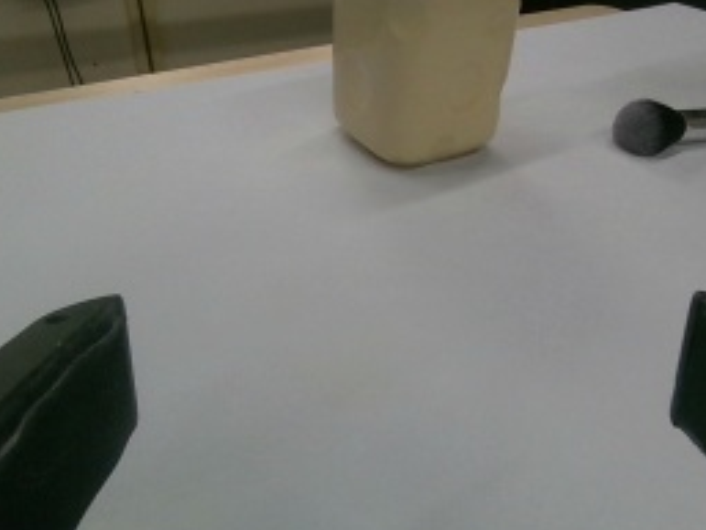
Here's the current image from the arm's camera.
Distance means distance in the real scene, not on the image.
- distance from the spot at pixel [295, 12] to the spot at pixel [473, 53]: 57.4 inches.
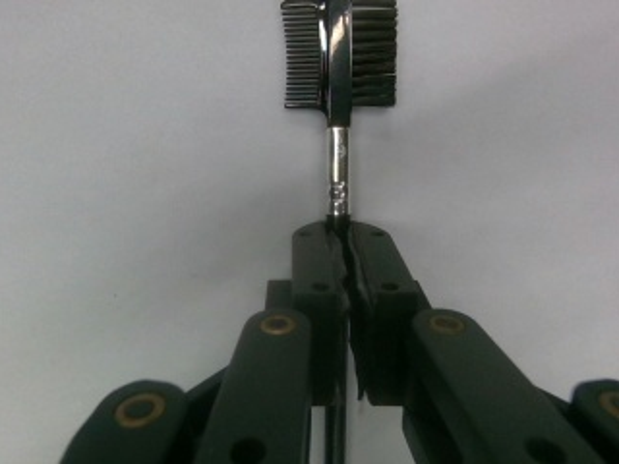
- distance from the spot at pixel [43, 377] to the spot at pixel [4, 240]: 1.5 inches.
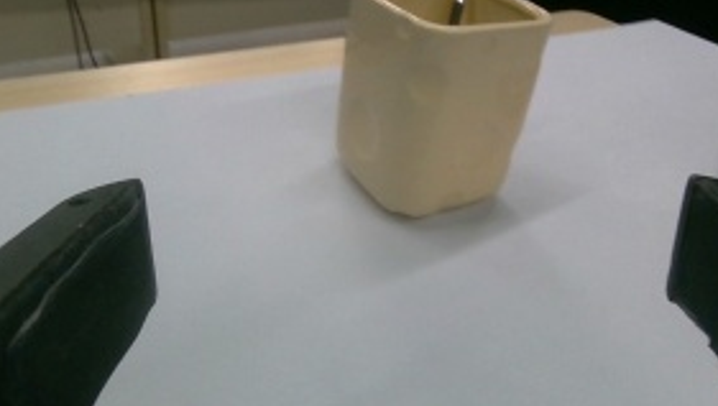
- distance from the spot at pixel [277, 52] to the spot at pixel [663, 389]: 15.9 inches.
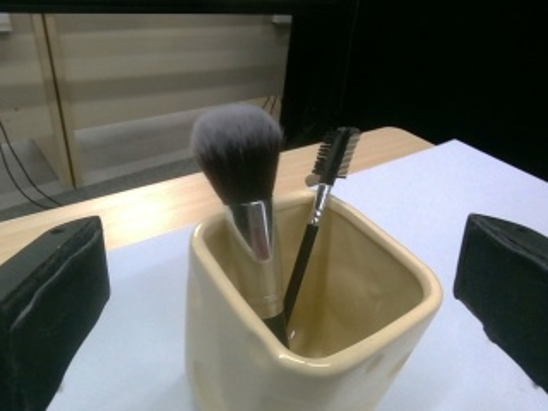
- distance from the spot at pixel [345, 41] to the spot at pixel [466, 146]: 35.3 inches.
